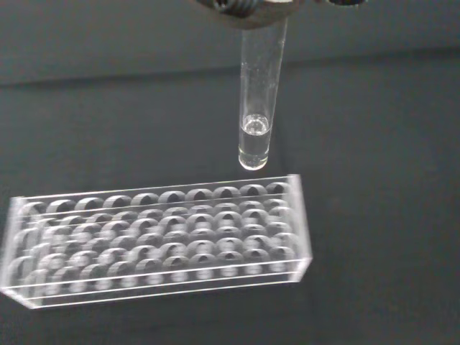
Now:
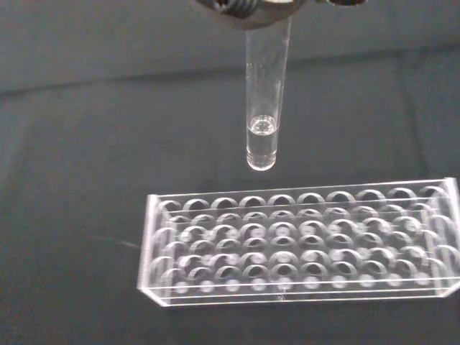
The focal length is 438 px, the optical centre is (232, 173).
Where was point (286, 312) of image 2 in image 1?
[150, 303]
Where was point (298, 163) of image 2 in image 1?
[168, 164]
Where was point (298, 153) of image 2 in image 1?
[169, 155]
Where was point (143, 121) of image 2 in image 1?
[13, 124]
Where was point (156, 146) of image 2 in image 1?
[26, 149]
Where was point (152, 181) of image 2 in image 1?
[21, 184]
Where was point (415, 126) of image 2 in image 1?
[272, 131]
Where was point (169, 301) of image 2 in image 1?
[33, 302]
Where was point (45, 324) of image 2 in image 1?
out of view
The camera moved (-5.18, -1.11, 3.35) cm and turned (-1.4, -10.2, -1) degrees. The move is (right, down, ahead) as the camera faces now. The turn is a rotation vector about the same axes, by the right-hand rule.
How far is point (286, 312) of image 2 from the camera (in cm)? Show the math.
Match in image 1: (150, 303)
Lens distortion: small
Without the rotation = (150, 303) rotated by (1.4, 10.2, 1) degrees = (227, 289)
Disparity in x = 227 - 286 = -59 px
Pixels from centre = 227 - 232 = -5 px
Depth = (focal length · move right - pixels from centre · move ahead) / disparity = (438 · (-5.18) - (-5) · 3.35) / (-59) = (-2268.84 - (-16.75)) / (-59) = -2252.09 / (-59) = 38.2 cm
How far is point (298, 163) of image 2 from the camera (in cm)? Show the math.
Match in image 1: (168, 164)
Lens distortion: small
Without the rotation = (168, 164) rotated by (1.4, 10.2, 1) degrees = (247, 153)
Disparity in x = 247 - 298 = -51 px
Pixels from centre = 247 - 232 = 15 px
Depth = (focal length · move right - pixels from centre · move ahead) / disparity = (438 · (-5.18) - 15 · 3.35) / (-51) = (-2268.84 - 50.25) / (-51) = -2319.09 / (-51) = 45.5 cm
